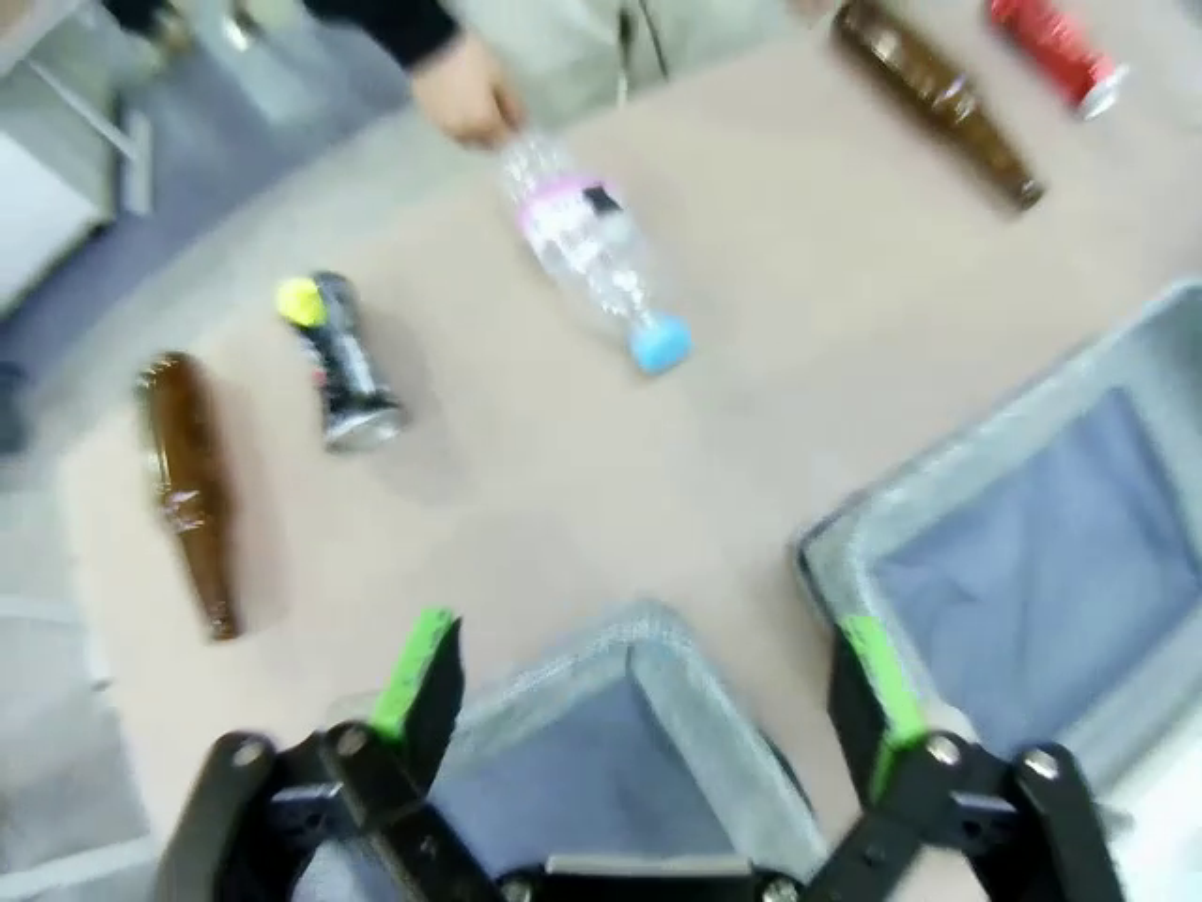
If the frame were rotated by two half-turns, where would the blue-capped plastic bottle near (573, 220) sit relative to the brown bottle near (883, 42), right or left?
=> left
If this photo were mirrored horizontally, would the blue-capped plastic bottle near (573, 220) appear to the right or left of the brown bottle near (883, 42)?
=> right
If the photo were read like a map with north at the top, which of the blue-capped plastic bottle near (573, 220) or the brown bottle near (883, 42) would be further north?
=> the brown bottle
